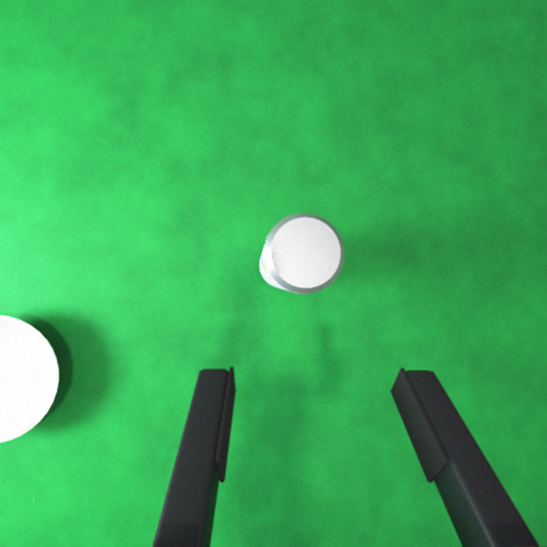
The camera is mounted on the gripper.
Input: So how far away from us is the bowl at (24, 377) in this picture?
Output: About 27.3 cm.
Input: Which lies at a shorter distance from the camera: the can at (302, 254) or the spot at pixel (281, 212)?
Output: The can at (302, 254).
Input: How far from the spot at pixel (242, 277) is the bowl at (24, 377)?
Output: About 24.7 cm.
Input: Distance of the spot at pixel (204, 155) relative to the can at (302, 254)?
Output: About 20.2 cm.
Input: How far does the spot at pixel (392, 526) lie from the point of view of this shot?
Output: About 30.2 cm.
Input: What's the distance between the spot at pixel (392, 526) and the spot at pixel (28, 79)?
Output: About 64.3 cm.
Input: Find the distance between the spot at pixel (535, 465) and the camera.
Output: About 31.7 cm.
